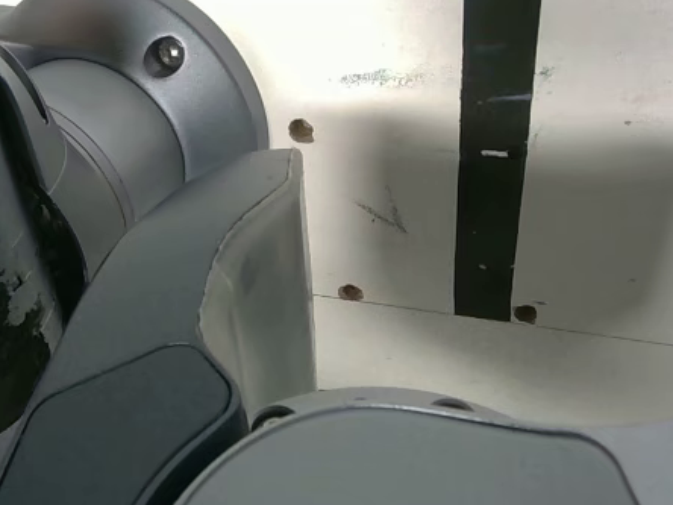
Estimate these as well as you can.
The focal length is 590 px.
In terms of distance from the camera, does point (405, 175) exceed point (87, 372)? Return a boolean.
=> true
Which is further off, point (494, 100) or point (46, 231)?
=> point (494, 100)
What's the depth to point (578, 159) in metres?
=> ~0.180 m
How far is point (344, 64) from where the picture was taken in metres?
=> ~0.180 m
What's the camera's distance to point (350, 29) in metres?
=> ~0.173 m
